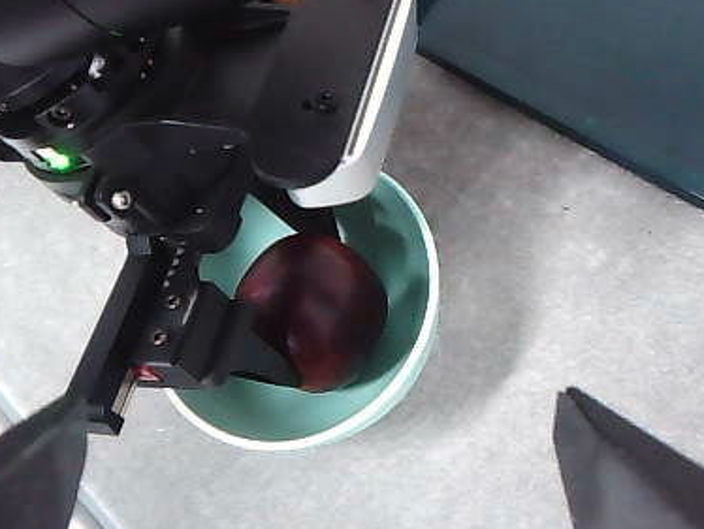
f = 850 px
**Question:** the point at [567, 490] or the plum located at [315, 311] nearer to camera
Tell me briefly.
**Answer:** The point at [567, 490], I think.

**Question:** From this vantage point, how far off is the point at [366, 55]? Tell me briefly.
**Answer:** Roughly 7.6 in.

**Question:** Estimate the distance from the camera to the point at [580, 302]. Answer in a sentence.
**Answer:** It's about 13.5 in away.

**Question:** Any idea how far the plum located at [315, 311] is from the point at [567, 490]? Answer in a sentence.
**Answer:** It's about 7.1 in.

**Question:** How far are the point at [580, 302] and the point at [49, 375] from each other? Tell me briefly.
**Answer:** Just about 9.8 in.

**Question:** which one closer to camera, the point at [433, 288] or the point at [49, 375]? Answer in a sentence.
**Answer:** It's the point at [433, 288].

